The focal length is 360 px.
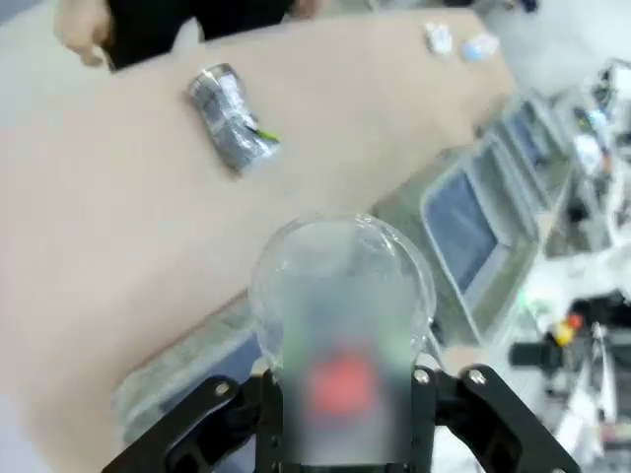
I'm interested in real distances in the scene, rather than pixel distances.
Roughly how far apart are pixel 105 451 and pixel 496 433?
0.322m

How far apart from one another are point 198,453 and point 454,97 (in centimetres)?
69.4

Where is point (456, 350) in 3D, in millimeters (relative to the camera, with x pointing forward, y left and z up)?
(491, -205, -161)

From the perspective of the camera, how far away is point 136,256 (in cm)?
29.7

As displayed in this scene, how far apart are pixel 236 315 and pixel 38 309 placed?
7.18 inches

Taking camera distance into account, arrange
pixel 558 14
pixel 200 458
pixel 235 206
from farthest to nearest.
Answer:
1. pixel 558 14
2. pixel 235 206
3. pixel 200 458

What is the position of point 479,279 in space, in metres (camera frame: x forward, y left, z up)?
(0.539, -0.259, -0.060)

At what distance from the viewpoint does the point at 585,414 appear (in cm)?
80.1

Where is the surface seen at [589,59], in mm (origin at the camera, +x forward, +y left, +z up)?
(2167, -2347, 1592)

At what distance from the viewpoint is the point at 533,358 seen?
76.1 cm

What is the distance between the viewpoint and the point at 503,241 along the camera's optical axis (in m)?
0.585

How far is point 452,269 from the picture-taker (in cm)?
50.5

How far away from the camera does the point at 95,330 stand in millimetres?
264

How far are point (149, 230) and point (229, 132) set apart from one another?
0.398 ft

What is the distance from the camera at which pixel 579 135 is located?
1547 mm

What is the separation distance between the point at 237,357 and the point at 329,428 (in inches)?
10.17

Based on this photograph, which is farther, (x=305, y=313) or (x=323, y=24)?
(x=323, y=24)

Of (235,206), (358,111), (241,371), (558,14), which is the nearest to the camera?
(241,371)

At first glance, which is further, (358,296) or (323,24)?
(323,24)

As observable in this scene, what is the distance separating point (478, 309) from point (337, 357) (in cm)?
48.0

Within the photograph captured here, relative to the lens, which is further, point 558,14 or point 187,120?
point 558,14

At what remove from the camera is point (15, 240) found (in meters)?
0.236

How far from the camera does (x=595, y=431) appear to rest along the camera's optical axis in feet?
2.710
